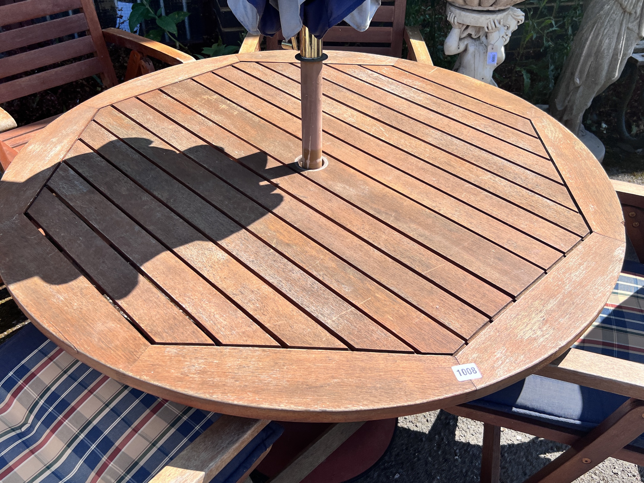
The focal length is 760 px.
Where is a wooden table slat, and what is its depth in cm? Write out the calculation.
Pixel: (343, 184)
Endpoints: (168, 86), (529, 282)
Apparent size = √((529 − 168)² + (282 − 86)²) = 411 px
Real size ≈ 74.5 cm
Depth = focal length × real size / apparent size = 760 × 74.5 / 411 = 137.8 cm
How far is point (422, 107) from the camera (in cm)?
165.9
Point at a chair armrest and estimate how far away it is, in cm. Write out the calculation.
Pixel: (146, 46)
Endpoints: (103, 31), (194, 61)
Apparent size = √((194 − 103)² + (61 − 31)²) = 96 px
Real size ≈ 24.5 cm
Depth = focal length × real size / apparent size = 760 × 24.5 / 96 = 194.0 cm
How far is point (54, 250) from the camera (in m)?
1.32
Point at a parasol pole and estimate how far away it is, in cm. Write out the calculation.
Pixel: (311, 100)
Endpoints: (305, 26), (312, 168)
Apparent size = √((312 − 305)² + (168 − 26)²) = 142 px
Real size ≈ 26.6 cm
Depth = focal length × real size / apparent size = 760 × 26.6 / 142 = 142.4 cm
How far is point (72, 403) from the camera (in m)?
1.31
